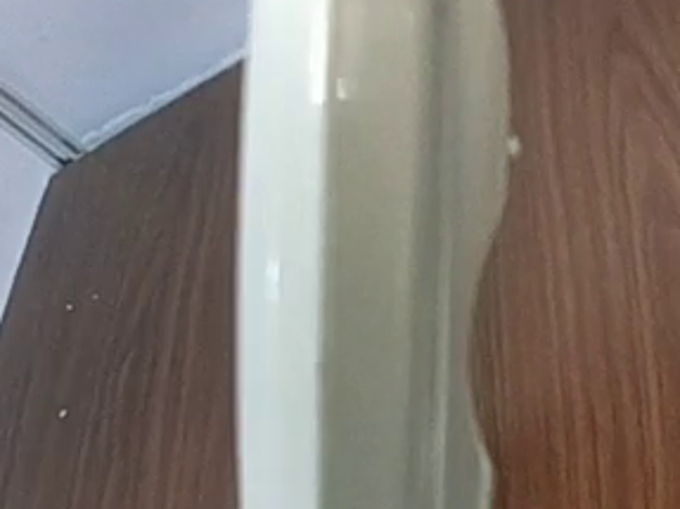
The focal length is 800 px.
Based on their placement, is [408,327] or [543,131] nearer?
[408,327]

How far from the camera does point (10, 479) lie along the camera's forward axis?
581 millimetres

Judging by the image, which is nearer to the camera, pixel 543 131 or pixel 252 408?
pixel 252 408

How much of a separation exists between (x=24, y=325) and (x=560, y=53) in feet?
1.72

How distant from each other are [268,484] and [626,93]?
0.41 m

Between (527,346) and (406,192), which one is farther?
(527,346)

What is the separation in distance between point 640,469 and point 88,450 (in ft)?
1.27

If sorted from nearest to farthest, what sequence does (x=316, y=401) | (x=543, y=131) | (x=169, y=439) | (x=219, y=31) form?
(x=316, y=401) → (x=543, y=131) → (x=169, y=439) → (x=219, y=31)

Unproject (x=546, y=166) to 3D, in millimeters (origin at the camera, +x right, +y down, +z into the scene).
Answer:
(112, -49, 423)

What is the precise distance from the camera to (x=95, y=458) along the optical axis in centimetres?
52.5

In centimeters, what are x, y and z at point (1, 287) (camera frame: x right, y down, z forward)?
(-35.4, 3.0, 78.3)

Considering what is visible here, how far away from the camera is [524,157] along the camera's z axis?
0.44 m

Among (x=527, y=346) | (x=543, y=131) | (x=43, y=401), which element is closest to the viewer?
(x=527, y=346)

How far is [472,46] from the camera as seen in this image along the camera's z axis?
6.4 cm

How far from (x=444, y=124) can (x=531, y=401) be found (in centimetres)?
31.2

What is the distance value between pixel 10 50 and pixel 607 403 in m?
0.73

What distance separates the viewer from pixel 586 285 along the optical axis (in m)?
0.37

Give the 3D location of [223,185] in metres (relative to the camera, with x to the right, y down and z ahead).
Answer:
(-0.090, -0.054, 0.613)

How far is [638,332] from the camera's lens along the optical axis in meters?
0.34

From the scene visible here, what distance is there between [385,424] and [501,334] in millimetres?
337

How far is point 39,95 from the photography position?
2.803 ft

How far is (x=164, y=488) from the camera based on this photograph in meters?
0.47

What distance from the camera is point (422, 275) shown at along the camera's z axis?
55mm
